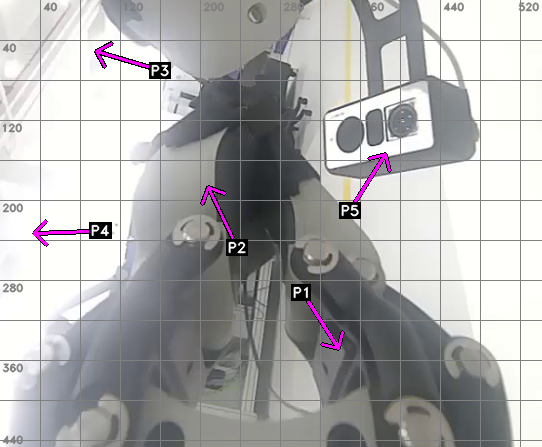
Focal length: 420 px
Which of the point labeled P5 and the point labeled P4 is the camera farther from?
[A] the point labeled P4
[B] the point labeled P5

A

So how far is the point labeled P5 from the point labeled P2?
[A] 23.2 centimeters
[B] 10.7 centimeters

B

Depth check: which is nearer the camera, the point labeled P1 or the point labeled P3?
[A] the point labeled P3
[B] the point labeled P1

B

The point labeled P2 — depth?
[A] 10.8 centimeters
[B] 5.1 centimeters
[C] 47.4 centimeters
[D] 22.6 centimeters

A

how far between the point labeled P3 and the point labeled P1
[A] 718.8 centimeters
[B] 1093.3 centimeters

A

